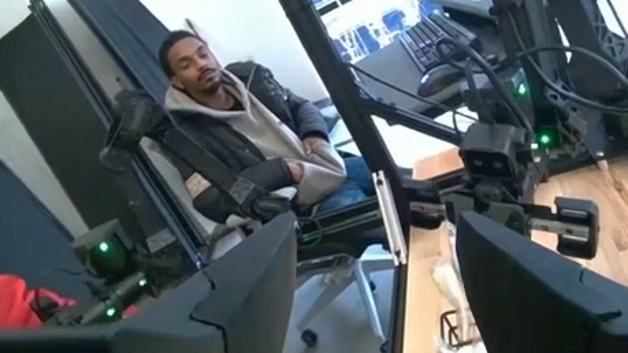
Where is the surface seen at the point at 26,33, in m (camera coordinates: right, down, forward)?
(-1.554, -0.777, 2.432)

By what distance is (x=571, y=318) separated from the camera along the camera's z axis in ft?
0.20

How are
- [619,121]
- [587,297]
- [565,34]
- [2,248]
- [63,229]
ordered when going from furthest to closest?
[63,229] > [2,248] > [619,121] > [565,34] > [587,297]

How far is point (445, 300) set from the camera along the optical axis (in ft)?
1.90

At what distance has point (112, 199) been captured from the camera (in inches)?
105.69

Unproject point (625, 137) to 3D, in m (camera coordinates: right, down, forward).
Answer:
(0.453, -0.056, 0.608)

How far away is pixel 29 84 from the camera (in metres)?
2.53

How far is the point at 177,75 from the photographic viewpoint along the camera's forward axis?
5.057ft

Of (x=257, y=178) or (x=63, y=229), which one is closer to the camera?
(x=257, y=178)

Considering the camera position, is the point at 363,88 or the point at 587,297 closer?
the point at 587,297

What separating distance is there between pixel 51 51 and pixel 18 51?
0.681 feet

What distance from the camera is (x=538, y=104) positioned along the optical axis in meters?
0.47

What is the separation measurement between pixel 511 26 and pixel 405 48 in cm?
88.1

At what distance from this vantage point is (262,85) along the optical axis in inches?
64.80

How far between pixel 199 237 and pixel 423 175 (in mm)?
2357

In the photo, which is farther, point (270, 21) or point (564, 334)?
point (270, 21)

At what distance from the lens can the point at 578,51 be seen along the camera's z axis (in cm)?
50.8

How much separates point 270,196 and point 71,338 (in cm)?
80.8

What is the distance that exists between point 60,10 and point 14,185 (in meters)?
1.15

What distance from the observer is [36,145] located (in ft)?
8.83

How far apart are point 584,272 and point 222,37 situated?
3.38m

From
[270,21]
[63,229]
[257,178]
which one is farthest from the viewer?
[270,21]

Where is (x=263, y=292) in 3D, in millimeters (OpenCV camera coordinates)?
(-8, 20, 77)
